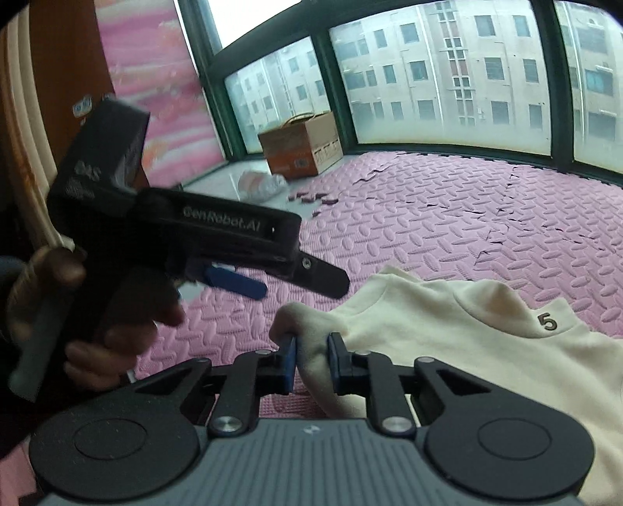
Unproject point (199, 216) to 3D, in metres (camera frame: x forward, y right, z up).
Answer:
(0.117, -0.048, 0.023)

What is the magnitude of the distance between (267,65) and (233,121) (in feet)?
1.194

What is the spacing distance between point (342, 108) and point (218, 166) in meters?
0.701

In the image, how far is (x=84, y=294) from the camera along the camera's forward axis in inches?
4.89

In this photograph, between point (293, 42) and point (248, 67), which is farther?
point (248, 67)

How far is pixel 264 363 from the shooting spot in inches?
3.65

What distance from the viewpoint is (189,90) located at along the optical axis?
3.251ft

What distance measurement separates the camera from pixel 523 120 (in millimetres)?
455

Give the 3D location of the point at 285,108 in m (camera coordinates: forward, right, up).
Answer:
(0.930, -0.091, 0.585)

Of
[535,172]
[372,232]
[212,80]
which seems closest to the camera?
[372,232]

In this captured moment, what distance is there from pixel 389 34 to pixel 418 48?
0.289 feet

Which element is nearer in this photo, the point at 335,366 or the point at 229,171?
the point at 335,366

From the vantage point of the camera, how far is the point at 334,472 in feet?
0.140

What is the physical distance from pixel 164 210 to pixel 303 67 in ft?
2.955

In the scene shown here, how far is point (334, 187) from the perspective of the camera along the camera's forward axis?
569 millimetres

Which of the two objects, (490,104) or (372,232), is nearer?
(372,232)

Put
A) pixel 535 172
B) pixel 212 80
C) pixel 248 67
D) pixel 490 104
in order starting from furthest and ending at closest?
pixel 212 80, pixel 248 67, pixel 490 104, pixel 535 172

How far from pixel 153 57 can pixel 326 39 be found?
29.15 inches

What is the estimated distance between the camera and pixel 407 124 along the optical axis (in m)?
0.685

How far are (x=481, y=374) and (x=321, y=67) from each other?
0.849m

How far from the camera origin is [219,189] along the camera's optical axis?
86.7 centimetres

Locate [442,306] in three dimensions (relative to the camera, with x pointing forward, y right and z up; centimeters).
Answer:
(21.3, 10.4, -2.9)

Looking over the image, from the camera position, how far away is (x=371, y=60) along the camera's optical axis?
62.3 cm
